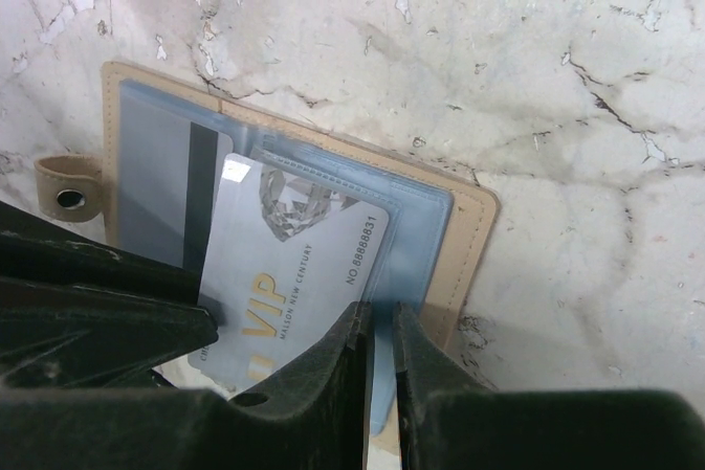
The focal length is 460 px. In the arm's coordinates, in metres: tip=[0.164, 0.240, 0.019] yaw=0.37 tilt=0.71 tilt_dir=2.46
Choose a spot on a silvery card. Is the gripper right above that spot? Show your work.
Silvery card: pixel (295, 232)
Going straight down, the gripper lands at: (393, 301)
Error right in the picture: about -0.028 m
Error up in the picture: about 0.025 m
Picture right, in the arm's axes = (cos(yaw), sin(yaw)) = (cos(0.37), sin(0.37)) = (0.932, 0.362)
Picture up, in the arm's axes = (-sin(yaw), cos(yaw)) = (-0.362, 0.932)
Move = error right * picture right + error up * picture up = -0.028 * (0.932, 0.362) + 0.025 * (-0.362, 0.932) = (-0.035, 0.013) m
New position = tip + move = (0.164, 0.240) + (-0.035, 0.013) = (0.129, 0.253) m
Length of the move = sqrt((-0.035)^2 + 0.013^2) = 0.037 m
Lined up (within 0.02 m)? 0.037 >= 0.02, so no
